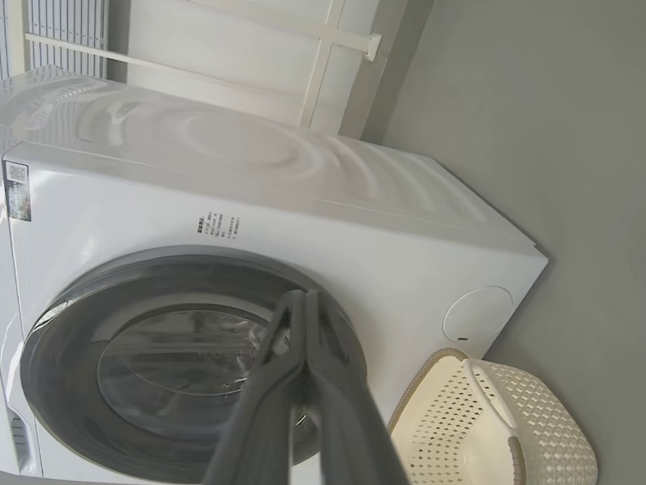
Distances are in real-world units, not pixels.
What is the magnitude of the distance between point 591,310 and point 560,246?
0.310 feet

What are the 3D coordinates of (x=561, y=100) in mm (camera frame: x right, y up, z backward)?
(337, 202, -584)

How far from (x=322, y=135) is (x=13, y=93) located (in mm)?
490

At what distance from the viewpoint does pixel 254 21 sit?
106.9cm

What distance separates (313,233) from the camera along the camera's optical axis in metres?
0.46

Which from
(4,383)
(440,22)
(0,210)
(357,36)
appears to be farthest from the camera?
(357,36)

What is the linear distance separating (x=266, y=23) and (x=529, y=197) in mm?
841

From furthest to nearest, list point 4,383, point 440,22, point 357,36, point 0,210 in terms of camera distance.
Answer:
point 357,36 > point 440,22 > point 4,383 > point 0,210

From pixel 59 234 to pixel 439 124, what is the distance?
2.549ft

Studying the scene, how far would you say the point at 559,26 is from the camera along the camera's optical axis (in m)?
0.60

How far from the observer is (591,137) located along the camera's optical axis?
0.53m

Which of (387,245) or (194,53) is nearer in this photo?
(387,245)

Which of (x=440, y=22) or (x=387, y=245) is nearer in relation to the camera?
(x=387, y=245)

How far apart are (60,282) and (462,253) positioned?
0.48 m

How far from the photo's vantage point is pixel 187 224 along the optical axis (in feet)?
1.41

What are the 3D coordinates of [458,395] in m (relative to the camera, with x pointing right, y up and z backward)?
(0.197, -0.223, -0.601)

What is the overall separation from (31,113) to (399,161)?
585mm

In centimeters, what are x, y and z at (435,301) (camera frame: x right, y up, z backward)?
(14.9, -7.8, -54.6)

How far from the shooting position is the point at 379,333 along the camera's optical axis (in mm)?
563

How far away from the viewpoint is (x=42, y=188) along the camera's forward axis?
385mm

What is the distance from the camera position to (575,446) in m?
0.45

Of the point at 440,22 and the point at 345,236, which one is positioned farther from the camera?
the point at 440,22

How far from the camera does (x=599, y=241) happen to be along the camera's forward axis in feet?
1.63
